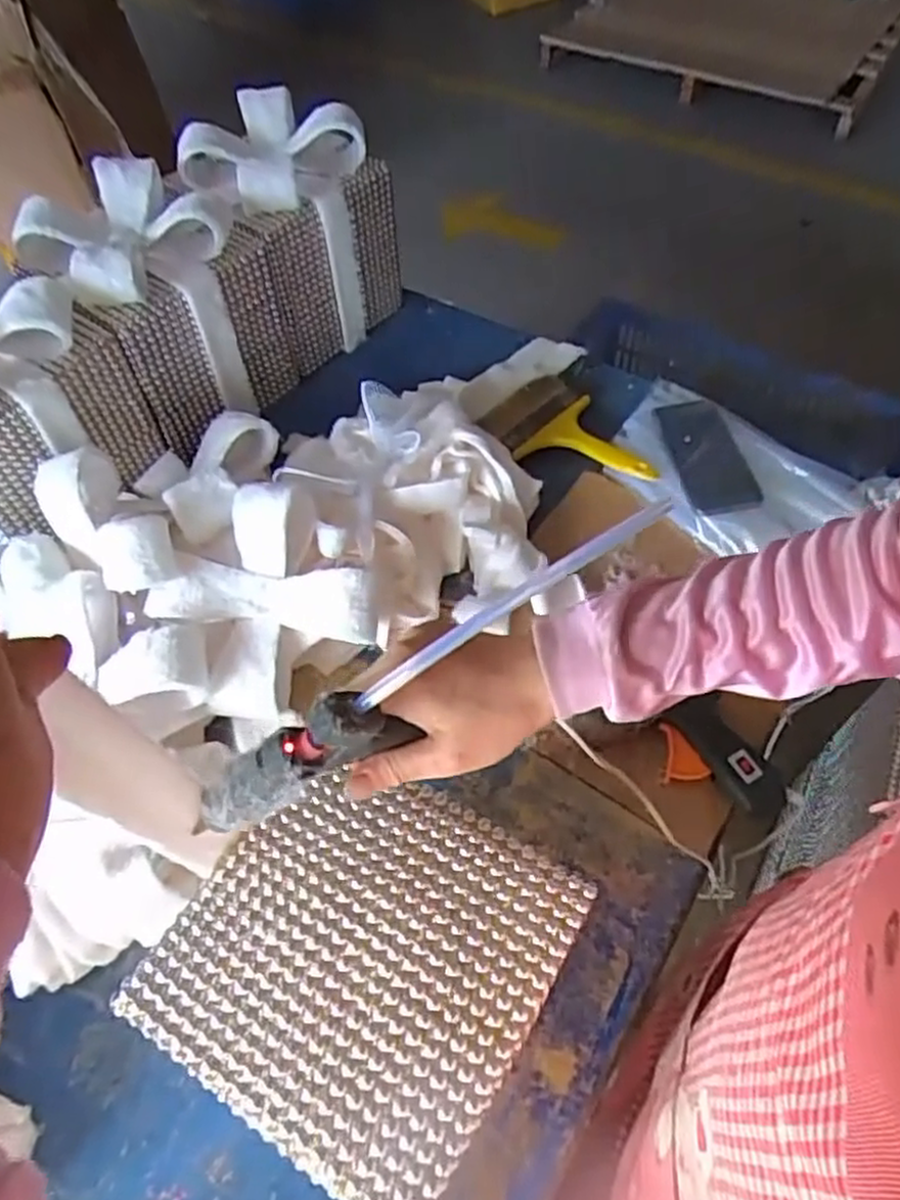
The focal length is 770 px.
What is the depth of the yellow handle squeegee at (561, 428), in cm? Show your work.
Edge pixels: (550, 376), (642, 480)
Real size ≈ 16.2 cm
Size in the image = √((642 - 550)² + (480 - 376)²) = 139 px
Distance = focal length · real size / size in the image = 770 · 16.2 / 139 = 89.7 cm
